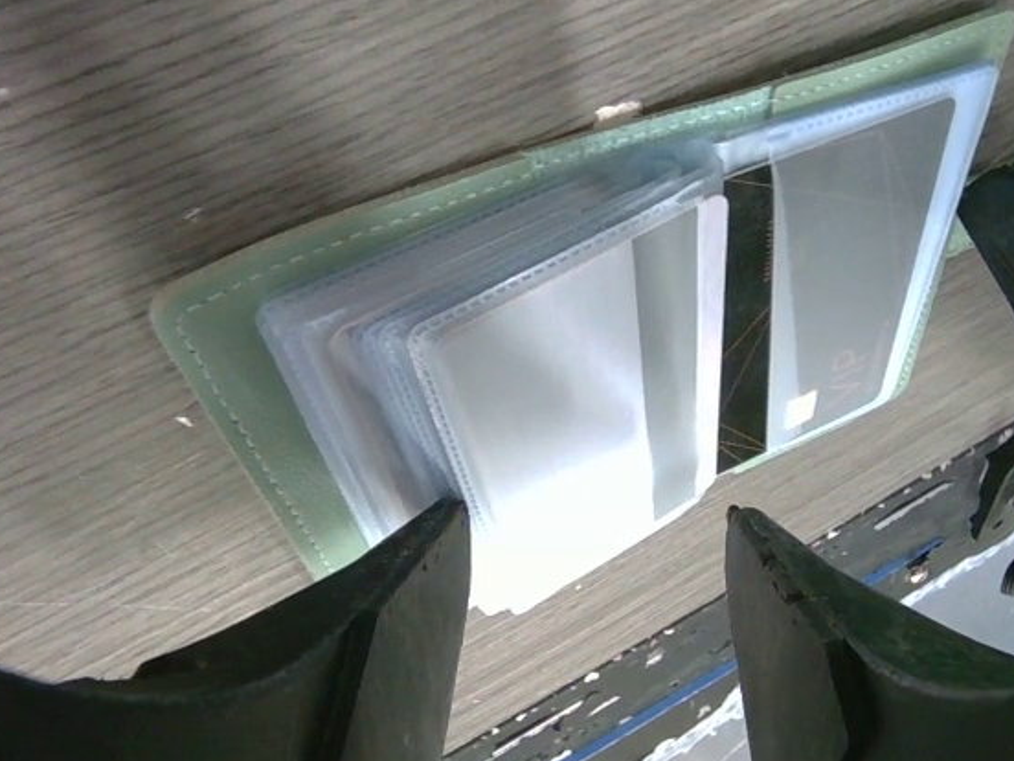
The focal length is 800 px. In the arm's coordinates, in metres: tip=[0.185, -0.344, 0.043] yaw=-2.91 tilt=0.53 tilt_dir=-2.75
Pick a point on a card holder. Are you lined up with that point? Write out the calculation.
Card holder: at (225, 366)
Going straight down, the gripper lands at: (574, 483)
Offset right in the image ≈ -0.050 m
Offset up in the image ≈ 0.038 m
Image right, in the arm's axes = (cos(yaw), sin(yaw)) = (cos(-2.91), sin(-2.91)) = (-0.973, -0.230)
Image up, in the arm's axes = (-sin(yaw), cos(yaw)) = (0.230, -0.973)
Move = offset right × image right + offset up × image up = -0.050 × (-0.973, -0.230) + 0.038 × (0.230, -0.973) = (0.057, -0.025) m
New position = tip + move = (0.185, -0.344) + (0.057, -0.025) = (0.242, -0.369) m
Distance to move = √(0.057² + (-0.025)²) = 0.062 m
Lined up (within 0.02 m)? 0.062 ≥ 0.02, so no
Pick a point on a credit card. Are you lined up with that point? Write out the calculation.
Credit card: at (851, 247)
Going straight down, the gripper lands at: (574, 483)
Offset right in the image ≈ 0.068 m
Offset up in the image ≈ 0.028 m
Image right, in the arm's axes = (cos(yaw), sin(yaw)) = (cos(-2.91), sin(-2.91)) = (-0.973, -0.230)
Image up, in the arm's axes = (-sin(yaw), cos(yaw)) = (0.230, -0.973)
Move = offset right × image right + offset up × image up = 0.068 × (-0.973, -0.230) + 0.028 × (0.230, -0.973) = (-0.060, -0.043) m
New position = tip + move = (0.185, -0.344) + (-0.060, -0.043) = (0.125, -0.387) m
Distance to move = √((-0.060)² + (-0.043)²) = 0.074 m
Lined up (within 0.02 m)? 0.074 ≥ 0.02, so no
